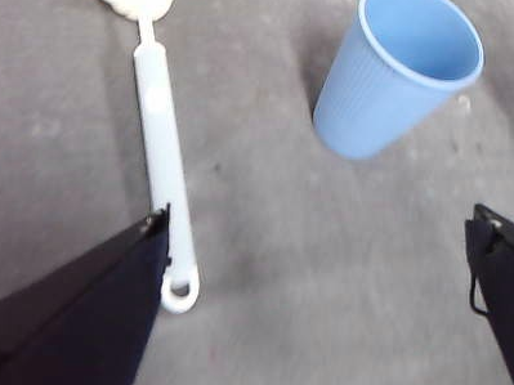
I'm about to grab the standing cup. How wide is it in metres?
0.073 meters.
